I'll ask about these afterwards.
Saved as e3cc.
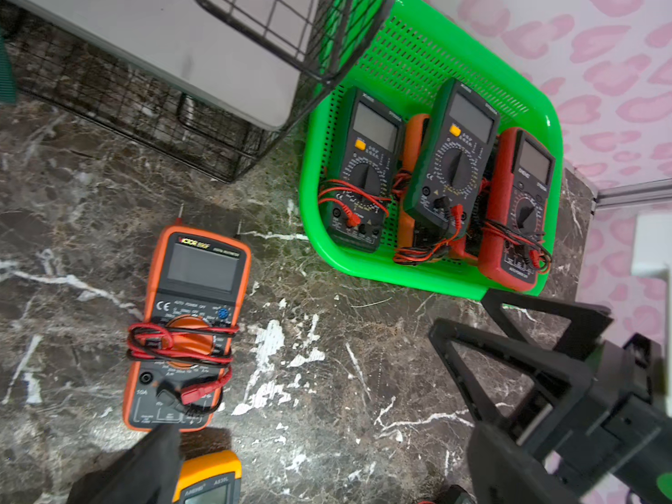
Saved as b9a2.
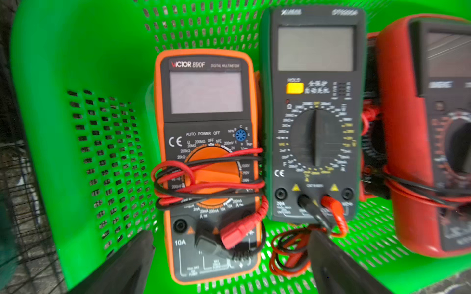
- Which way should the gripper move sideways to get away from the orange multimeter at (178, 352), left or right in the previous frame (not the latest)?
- right
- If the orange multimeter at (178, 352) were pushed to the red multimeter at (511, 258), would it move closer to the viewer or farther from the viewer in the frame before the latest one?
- farther
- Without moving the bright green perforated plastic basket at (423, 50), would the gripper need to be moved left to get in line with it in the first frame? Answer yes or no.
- no
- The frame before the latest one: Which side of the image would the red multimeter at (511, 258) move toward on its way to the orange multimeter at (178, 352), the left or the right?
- left
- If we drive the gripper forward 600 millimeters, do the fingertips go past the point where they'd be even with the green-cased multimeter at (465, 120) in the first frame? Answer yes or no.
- yes
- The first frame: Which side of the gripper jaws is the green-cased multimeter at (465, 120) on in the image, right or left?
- right
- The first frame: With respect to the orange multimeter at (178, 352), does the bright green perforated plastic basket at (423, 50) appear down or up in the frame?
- up
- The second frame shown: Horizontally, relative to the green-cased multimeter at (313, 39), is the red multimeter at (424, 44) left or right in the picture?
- right
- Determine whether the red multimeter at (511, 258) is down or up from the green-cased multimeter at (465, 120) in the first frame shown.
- down
